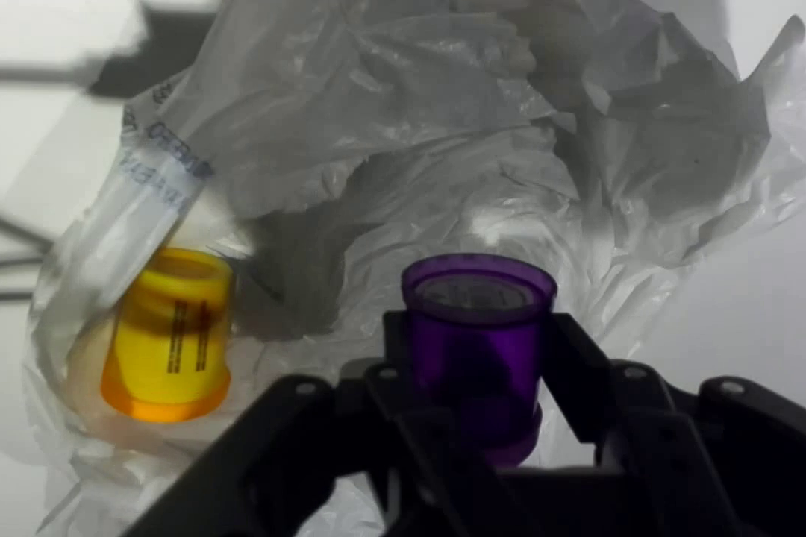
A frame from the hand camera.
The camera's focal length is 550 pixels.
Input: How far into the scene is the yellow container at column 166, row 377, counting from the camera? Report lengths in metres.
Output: The camera is 0.207 m from the yellow container at column 166, row 377.
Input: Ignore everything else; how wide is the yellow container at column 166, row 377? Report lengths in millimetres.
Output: That'd be about 41 mm.
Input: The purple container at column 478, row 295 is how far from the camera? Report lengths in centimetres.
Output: The camera is 17.2 cm from the purple container at column 478, row 295.
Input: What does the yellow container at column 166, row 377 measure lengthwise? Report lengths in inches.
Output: Around 2.7 in long.
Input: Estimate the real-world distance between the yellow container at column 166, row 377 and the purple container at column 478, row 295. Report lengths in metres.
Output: I'd say 0.121 m.
